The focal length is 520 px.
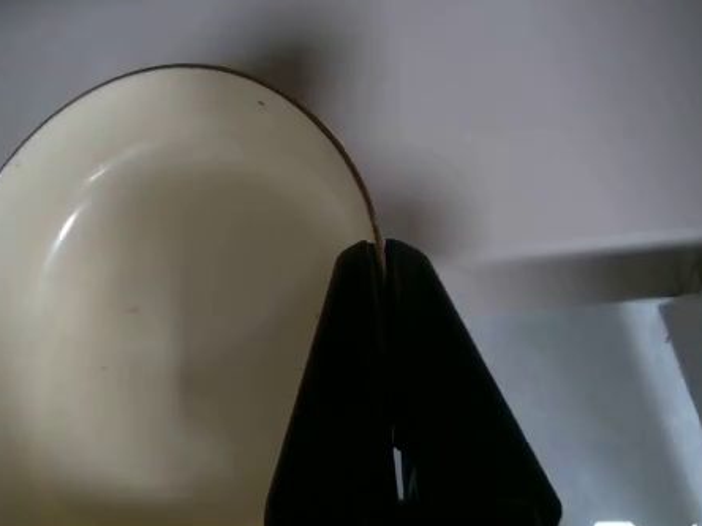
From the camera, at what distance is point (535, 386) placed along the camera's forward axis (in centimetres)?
44.3

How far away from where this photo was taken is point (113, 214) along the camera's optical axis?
173 mm

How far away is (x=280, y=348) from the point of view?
15.6 centimetres

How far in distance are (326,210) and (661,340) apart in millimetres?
379

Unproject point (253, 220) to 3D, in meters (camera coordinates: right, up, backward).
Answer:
(-0.031, 0.013, -0.162)

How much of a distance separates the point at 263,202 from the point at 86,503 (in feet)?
0.36

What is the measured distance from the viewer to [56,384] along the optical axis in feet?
0.55

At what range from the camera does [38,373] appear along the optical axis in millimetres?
169

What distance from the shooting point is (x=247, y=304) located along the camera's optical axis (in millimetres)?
160

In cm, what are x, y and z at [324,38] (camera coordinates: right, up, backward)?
(-1.3, 10.9, -25.2)

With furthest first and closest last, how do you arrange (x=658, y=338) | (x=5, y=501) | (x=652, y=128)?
1. (x=658, y=338)
2. (x=652, y=128)
3. (x=5, y=501)

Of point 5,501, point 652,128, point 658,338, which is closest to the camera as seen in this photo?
point 5,501

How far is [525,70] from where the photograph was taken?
223mm

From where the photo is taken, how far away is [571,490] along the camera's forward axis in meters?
0.52

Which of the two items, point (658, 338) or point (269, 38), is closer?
point (269, 38)

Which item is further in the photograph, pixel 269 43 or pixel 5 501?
pixel 269 43

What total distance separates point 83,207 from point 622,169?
203 mm

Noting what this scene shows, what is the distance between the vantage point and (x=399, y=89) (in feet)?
0.78

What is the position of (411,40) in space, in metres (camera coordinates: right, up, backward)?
(0.028, 0.103, -0.240)

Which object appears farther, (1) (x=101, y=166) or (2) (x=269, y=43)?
(2) (x=269, y=43)

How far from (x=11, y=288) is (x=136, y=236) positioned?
0.151ft

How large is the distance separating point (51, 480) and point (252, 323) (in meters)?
0.08
